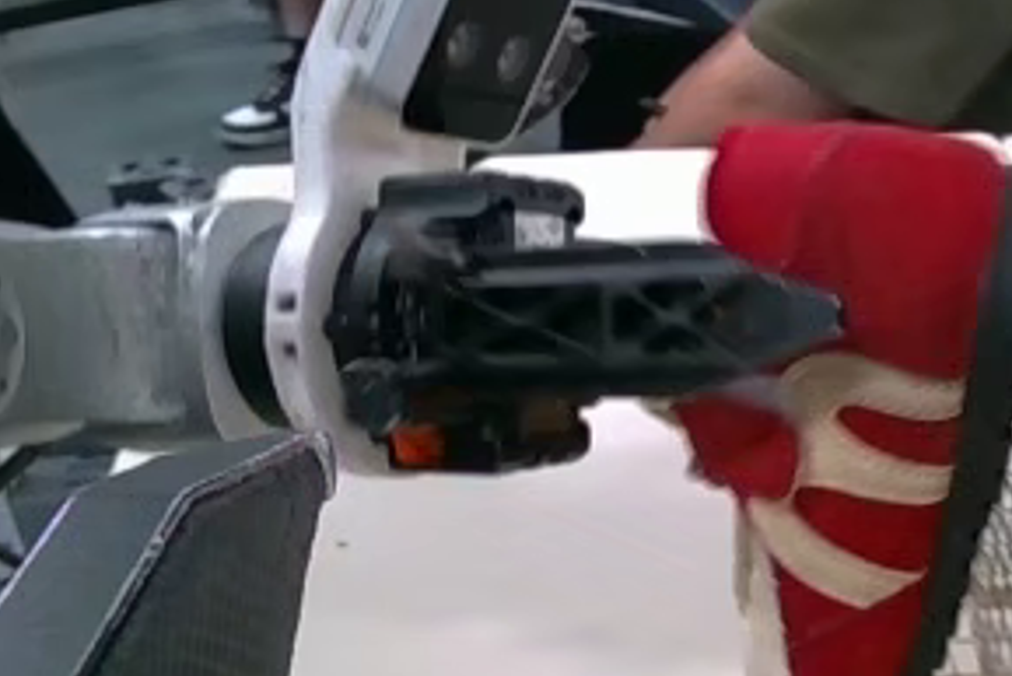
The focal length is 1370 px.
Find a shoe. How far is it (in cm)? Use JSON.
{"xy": [863, 460], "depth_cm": 27.3}
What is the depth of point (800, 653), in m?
0.307
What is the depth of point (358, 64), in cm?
28.1
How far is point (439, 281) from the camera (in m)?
0.267
